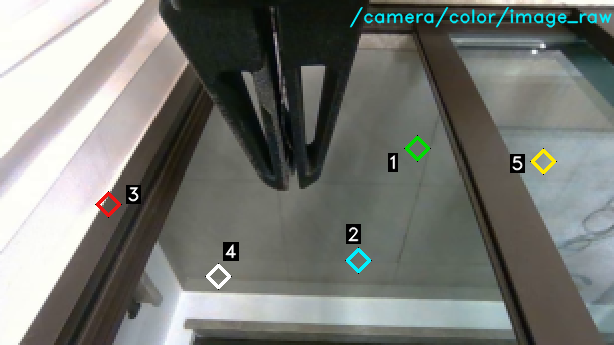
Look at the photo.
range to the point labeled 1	1.38 metres.
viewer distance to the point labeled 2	1.85 metres.
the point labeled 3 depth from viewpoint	0.49 metres.
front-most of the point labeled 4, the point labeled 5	The point labeled 5.
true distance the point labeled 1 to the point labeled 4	1.26 metres.
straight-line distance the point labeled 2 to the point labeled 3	1.52 metres.
